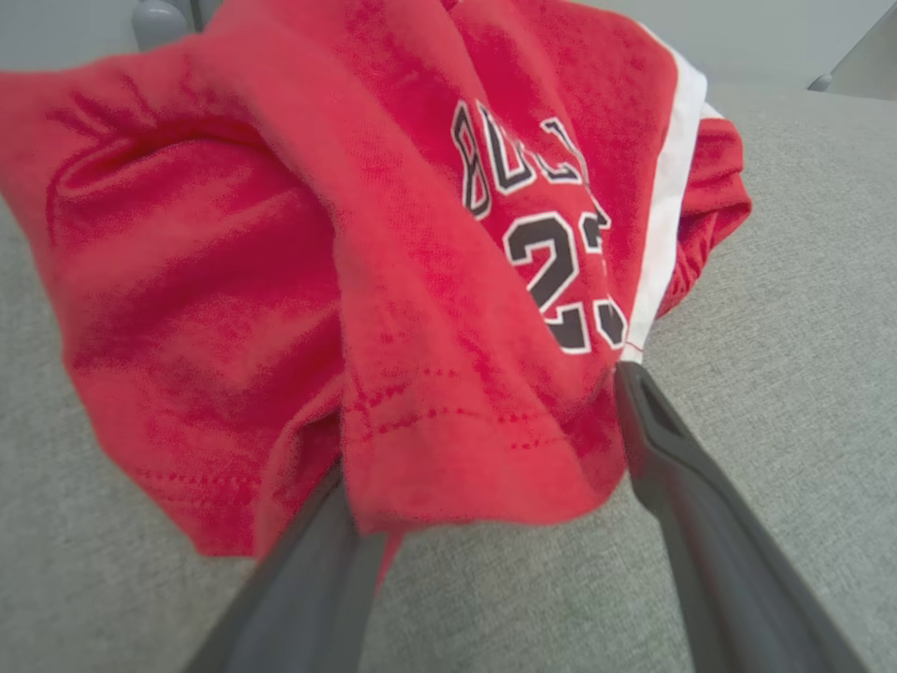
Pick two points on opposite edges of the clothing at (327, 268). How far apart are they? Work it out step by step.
Real size ≈ 20.0 cm
Opposite edges: (49, 298), (735, 226)
Size in pixels = √((735 - 49)² + (298 - 226)²) = 690 px
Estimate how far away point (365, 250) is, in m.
0.082
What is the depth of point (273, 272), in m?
0.099
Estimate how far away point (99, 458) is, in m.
0.112
